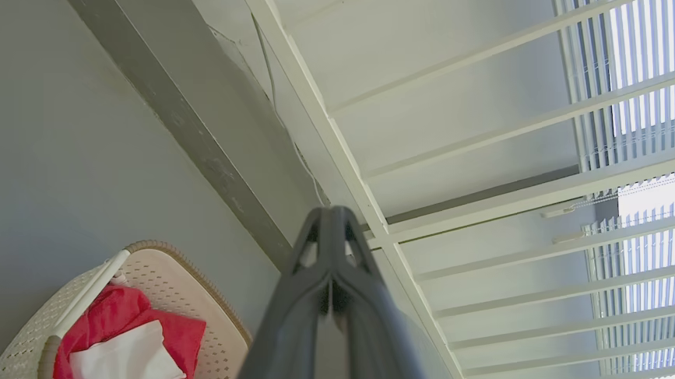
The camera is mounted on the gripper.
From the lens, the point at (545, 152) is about 1057 mm away.
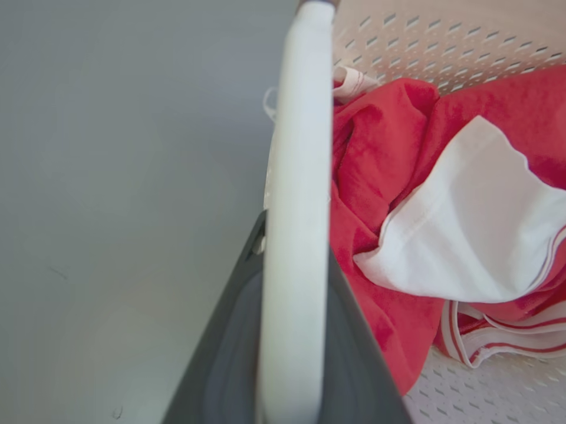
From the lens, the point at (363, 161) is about 118 mm away.
